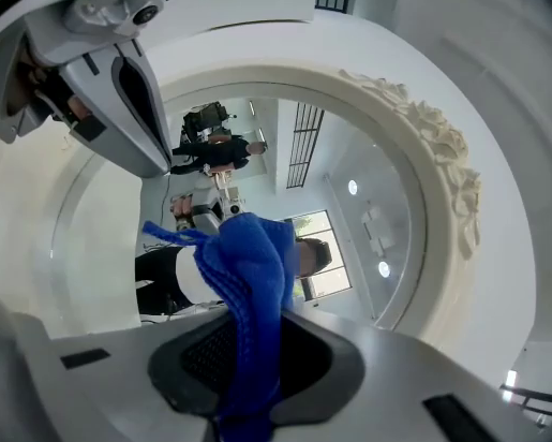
How far back from the lens is the cloth at x=252, y=264?
a: 90 millimeters b: 192 millimeters
a
Give the depth of point x=262, y=279 relative to the camera.
a: 160 millimeters b: 87 millimeters c: 47 millimeters d: 294 millimeters
b
I want to know how far point x=193, y=320 is from the camera.
a: 72 millimeters b: 155 millimeters
a
Point x=235, y=227 is how far from the camera?
a: 96 millimeters b: 211 millimeters c: 463 millimeters
a
Please report the distance between the lens and point x=412, y=175.
a: 621 millimeters b: 167 millimeters c: 1197 millimeters d: 323 millimeters
b
Depth estimate for point x=247, y=244, please.
a: 45 millimeters b: 93 millimeters c: 21 millimeters d: 10 millimeters
b
distance from camera to point x=377, y=113?
a: 62 millimeters b: 186 millimeters c: 107 millimeters
b
